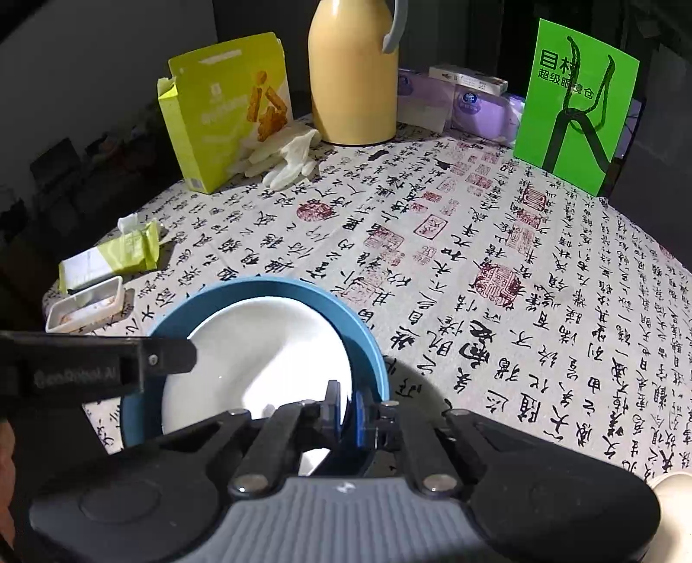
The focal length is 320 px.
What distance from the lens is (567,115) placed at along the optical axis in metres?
0.356

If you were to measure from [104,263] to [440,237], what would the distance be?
1.252ft

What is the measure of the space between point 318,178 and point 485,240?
23.3cm

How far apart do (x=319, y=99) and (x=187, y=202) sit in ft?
0.848

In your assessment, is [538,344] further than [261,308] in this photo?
Yes

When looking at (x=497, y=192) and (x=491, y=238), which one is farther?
(x=497, y=192)

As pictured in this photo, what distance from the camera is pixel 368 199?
0.371 meters

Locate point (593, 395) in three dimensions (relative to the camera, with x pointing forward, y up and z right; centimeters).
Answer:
(21.5, -7.2, 21.6)

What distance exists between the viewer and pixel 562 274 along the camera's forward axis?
0.300m

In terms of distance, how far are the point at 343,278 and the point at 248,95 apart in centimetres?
32.1

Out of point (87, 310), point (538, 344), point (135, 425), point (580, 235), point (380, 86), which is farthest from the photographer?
point (380, 86)

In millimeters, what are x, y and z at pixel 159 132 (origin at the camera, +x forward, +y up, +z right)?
(1348, 996, -1036)

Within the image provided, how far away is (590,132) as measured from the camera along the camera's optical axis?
1.140 ft

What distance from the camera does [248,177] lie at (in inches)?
16.50

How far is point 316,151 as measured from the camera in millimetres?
462

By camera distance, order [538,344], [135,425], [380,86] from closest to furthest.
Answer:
[135,425] < [538,344] < [380,86]

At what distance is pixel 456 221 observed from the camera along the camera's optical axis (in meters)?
0.350

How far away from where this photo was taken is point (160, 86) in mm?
280

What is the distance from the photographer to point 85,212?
1.277 meters

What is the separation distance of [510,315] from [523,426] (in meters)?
0.105

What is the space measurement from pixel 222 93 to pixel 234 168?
0.374 ft

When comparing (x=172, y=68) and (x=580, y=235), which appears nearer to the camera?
(x=172, y=68)

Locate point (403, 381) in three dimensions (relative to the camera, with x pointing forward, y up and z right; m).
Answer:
(0.235, -0.051, 0.042)
